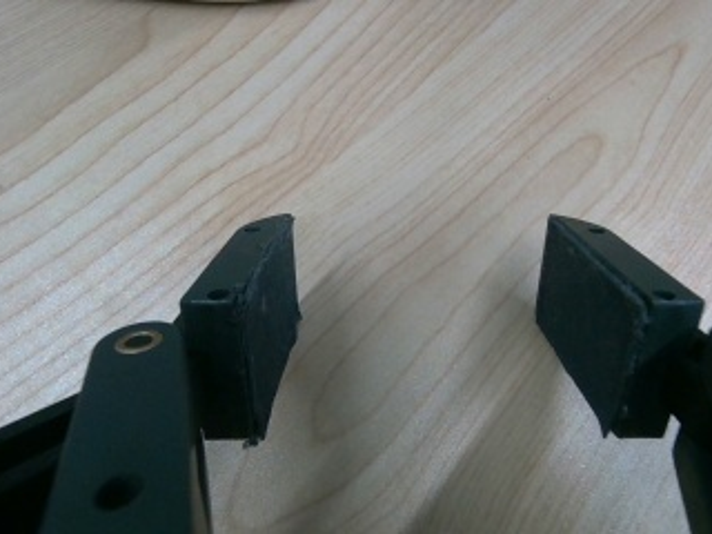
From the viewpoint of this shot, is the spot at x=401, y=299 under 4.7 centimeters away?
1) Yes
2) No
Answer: 2)
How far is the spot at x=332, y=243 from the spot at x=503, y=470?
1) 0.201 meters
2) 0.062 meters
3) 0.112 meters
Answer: 2)
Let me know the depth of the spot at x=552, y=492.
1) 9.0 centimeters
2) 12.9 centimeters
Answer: 1)
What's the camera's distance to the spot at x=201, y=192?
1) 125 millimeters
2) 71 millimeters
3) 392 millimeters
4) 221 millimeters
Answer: 1)
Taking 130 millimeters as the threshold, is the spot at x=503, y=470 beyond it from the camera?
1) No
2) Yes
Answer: 1)
